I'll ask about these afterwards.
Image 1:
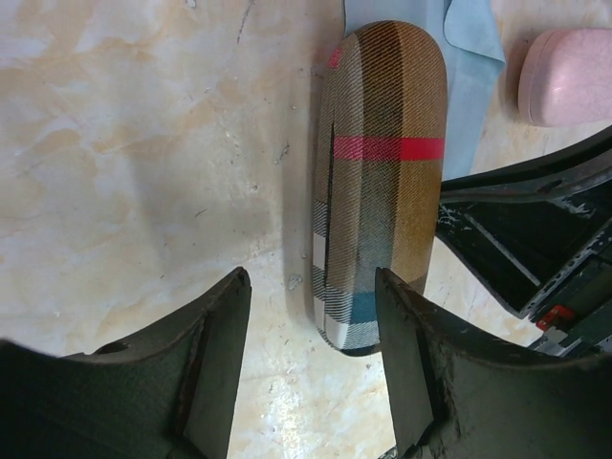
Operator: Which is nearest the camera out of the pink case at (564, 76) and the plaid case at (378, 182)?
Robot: The plaid case
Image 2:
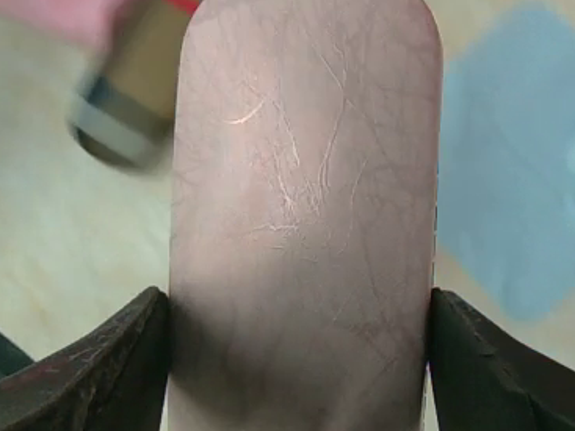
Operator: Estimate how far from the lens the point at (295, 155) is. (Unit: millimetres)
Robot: 128 millimetres
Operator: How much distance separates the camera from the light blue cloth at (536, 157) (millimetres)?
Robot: 331 millimetres
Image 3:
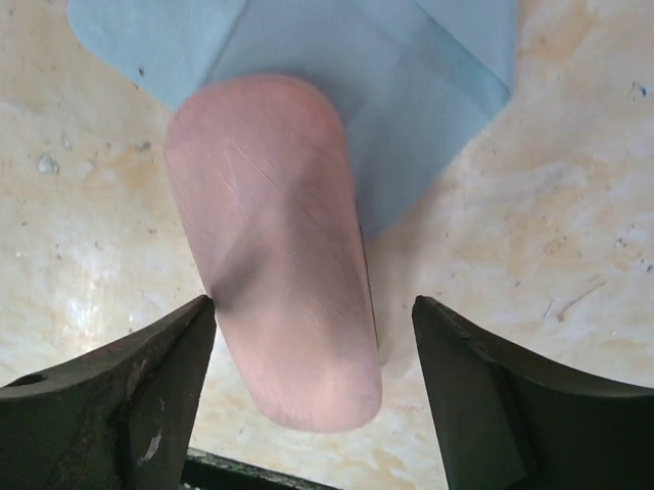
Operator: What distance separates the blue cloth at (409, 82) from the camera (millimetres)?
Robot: 137 millimetres
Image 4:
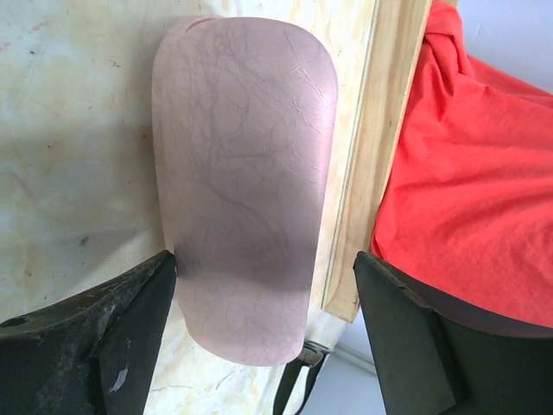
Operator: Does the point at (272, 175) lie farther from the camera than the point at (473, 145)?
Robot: No
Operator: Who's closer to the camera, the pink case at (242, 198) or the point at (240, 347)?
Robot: The pink case at (242, 198)
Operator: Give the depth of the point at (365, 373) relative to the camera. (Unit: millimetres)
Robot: 837 millimetres
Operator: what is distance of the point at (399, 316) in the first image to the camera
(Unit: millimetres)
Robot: 107 millimetres
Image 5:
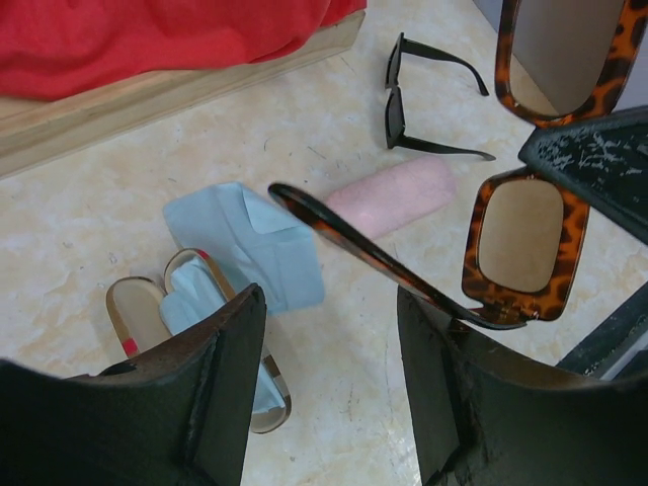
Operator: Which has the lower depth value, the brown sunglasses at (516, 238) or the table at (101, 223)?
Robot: The brown sunglasses
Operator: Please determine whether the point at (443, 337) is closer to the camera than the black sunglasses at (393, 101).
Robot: Yes
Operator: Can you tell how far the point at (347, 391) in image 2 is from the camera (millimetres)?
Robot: 129 millimetres
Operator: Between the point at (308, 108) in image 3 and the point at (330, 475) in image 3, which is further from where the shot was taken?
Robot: The point at (330, 475) in image 3
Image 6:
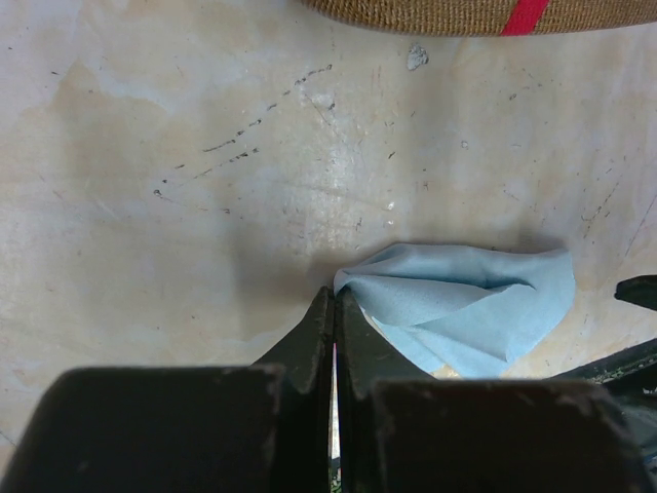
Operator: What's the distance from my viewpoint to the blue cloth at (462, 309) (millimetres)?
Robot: 163 millimetres
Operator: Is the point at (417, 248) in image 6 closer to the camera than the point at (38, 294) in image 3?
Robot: Yes
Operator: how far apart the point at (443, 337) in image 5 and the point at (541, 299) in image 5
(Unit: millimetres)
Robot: 96 millimetres
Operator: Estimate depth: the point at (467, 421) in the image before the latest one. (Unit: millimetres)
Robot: 72 millimetres
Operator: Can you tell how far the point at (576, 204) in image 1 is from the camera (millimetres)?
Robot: 139 millimetres
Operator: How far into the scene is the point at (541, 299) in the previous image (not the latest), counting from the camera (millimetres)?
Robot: 166 millimetres
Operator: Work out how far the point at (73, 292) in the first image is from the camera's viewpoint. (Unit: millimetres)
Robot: 139 millimetres
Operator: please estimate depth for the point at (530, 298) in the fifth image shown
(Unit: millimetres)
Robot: 168 millimetres
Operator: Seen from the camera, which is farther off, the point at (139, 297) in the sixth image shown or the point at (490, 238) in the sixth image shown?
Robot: The point at (490, 238) in the sixth image shown
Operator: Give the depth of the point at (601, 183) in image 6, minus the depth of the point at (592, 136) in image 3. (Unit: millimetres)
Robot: 52 millimetres
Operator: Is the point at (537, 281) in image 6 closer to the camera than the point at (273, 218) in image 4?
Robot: No
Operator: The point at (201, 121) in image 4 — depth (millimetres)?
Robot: 114 millimetres
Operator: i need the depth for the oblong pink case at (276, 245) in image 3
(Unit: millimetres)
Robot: 130 millimetres
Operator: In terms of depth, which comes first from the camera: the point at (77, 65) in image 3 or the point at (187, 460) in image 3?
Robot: The point at (77, 65) in image 3
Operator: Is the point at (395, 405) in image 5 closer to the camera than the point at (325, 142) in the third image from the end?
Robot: No
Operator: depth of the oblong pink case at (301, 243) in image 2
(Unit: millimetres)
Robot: 128 millimetres
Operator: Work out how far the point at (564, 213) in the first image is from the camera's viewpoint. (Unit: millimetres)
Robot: 146 millimetres
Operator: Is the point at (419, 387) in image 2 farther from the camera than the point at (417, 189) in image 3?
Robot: No
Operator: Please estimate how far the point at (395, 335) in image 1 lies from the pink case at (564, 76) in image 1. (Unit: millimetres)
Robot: 213 millimetres
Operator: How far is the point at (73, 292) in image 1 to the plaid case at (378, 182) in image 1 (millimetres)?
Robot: 127 millimetres
